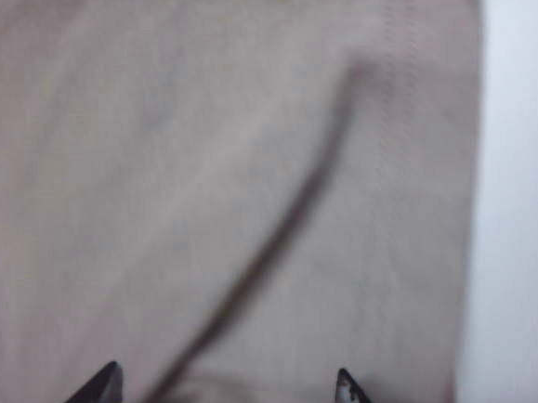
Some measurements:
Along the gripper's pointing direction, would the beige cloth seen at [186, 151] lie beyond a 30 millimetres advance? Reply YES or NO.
YES
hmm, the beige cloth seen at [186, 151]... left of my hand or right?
left
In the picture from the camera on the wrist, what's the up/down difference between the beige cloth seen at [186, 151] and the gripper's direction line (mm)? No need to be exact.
up 22
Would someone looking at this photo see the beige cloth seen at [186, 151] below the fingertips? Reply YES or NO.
NO
